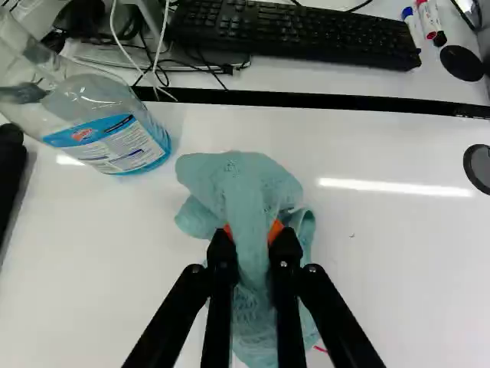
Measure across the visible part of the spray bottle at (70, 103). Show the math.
Physical size ≈ 9.3 cm
Opposite edges: (46, 144), (92, 67)
Size in the image = √((92 - 46)² + (144 - 67)²) = 90 px
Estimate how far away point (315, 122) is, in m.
0.311
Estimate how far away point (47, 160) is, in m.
0.296
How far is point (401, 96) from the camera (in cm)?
31.8
